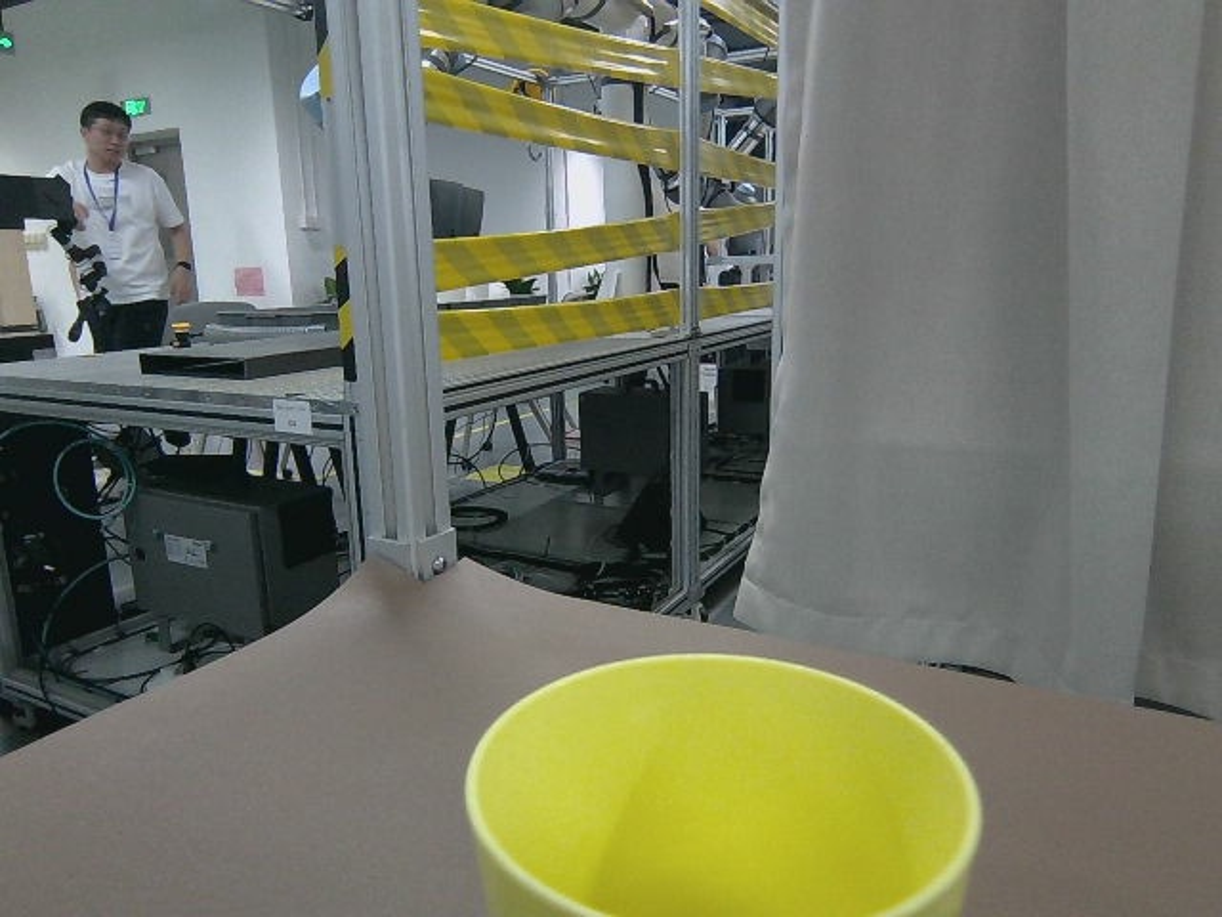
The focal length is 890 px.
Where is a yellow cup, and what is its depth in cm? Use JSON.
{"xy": [875, 801], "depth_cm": 15.7}
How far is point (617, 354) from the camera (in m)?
1.94
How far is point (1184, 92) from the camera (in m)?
0.72
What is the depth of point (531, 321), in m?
1.73
